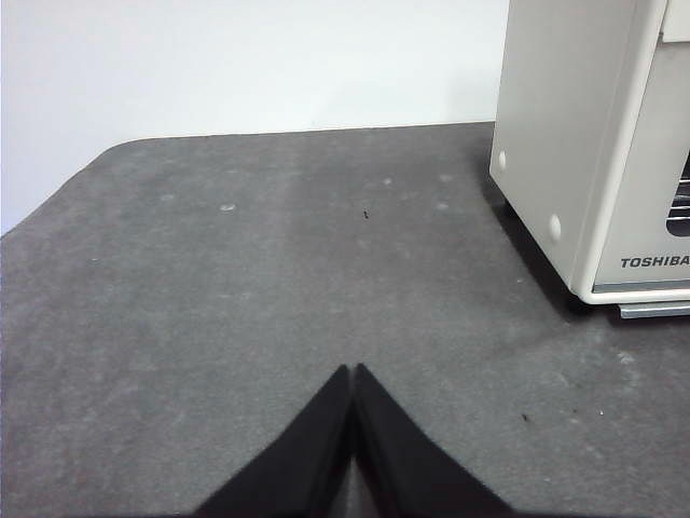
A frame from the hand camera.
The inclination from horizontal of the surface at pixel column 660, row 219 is 88 deg.
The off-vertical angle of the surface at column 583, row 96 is 2 deg.
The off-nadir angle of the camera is 58 deg.
